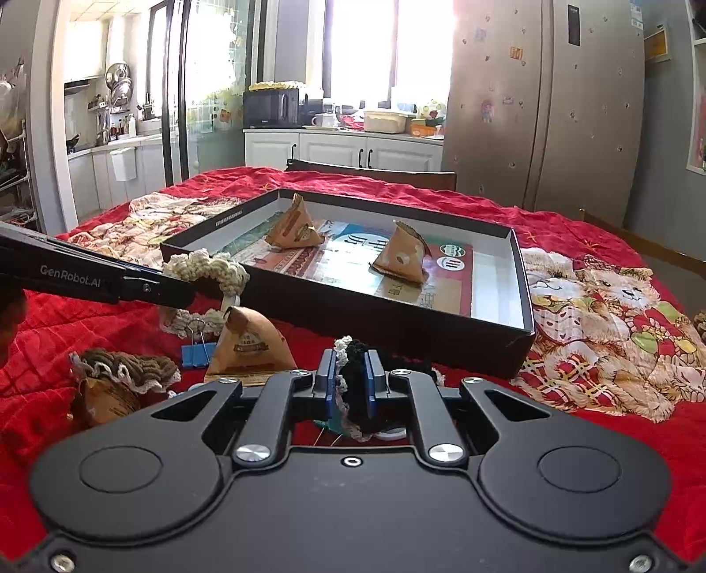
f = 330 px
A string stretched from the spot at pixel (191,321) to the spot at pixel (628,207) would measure 164.0 centimeters.
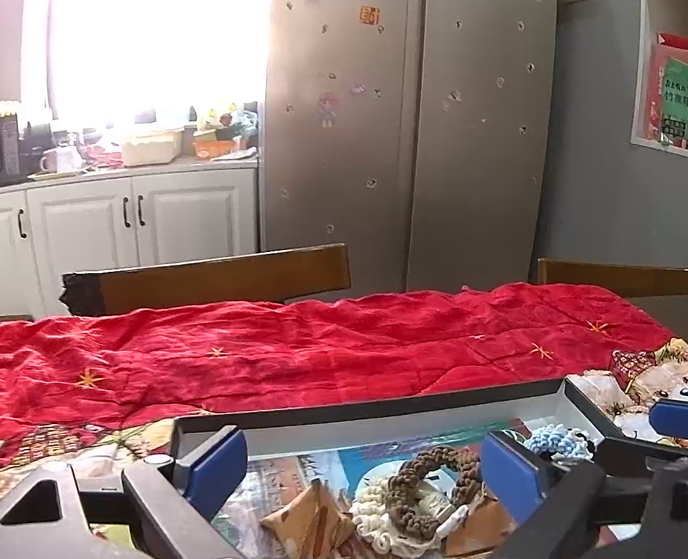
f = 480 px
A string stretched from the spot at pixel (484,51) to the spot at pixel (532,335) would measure 111.5 centimeters.
